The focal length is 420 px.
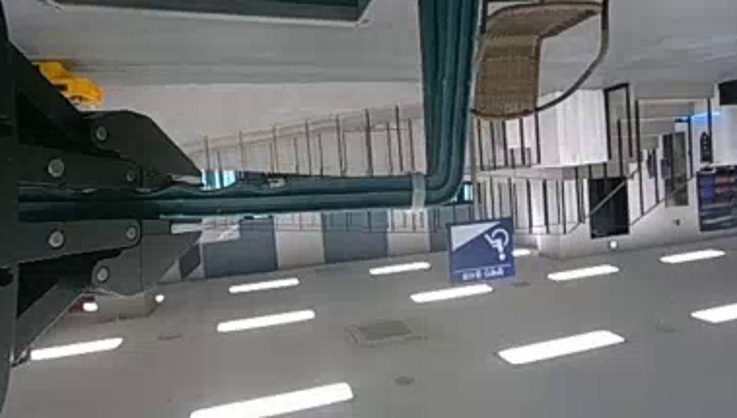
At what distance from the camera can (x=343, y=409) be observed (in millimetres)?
3233

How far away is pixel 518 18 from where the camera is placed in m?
1.645

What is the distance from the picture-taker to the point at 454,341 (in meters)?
4.268

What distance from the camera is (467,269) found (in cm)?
395.8

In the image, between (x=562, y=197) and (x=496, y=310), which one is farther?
(x=562, y=197)

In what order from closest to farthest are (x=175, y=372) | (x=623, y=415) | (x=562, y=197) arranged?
(x=623, y=415), (x=175, y=372), (x=562, y=197)

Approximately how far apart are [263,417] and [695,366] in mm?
3408

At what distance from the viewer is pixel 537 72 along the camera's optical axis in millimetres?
1985

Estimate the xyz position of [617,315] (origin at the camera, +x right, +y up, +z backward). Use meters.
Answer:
(2.677, -1.153, -4.488)

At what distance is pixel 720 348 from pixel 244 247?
23.434 ft

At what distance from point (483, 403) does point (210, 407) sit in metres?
2.189

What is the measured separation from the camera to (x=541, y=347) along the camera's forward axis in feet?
12.757

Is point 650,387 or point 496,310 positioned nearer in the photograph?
point 650,387

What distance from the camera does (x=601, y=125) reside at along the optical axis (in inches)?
208.19

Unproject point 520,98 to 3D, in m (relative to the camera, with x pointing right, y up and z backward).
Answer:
(0.723, 0.530, -2.001)

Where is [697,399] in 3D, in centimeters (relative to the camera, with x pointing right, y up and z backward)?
(227.0, -132.0, -287.3)

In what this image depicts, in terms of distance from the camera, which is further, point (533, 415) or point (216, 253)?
point (216, 253)

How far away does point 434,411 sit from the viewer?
3.083 metres

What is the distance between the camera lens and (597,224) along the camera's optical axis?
23.359 ft

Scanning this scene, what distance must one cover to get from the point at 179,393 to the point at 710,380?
429.4 cm

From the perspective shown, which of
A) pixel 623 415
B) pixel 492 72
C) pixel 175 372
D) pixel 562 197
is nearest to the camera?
pixel 492 72

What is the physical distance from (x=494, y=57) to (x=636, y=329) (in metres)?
3.506

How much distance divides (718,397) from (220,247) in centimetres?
744.4
